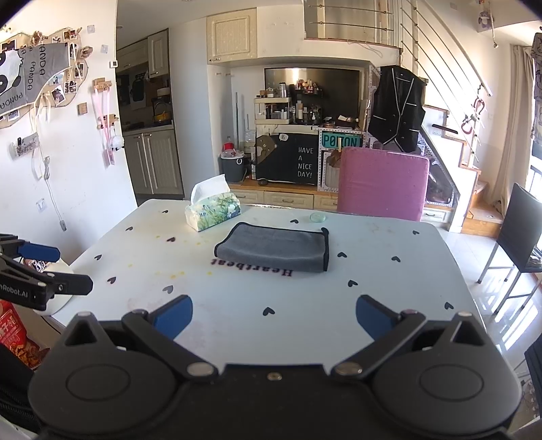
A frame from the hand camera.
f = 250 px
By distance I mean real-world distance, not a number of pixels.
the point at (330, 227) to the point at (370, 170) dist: 1.30 meters.
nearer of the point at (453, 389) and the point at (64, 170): The point at (453, 389).
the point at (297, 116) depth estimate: 2.12 meters.
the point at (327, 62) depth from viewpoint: 1.91 meters.
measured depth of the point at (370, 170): 1.86 meters.
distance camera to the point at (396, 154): 1.77 meters.
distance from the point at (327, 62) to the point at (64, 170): 2.24 meters.
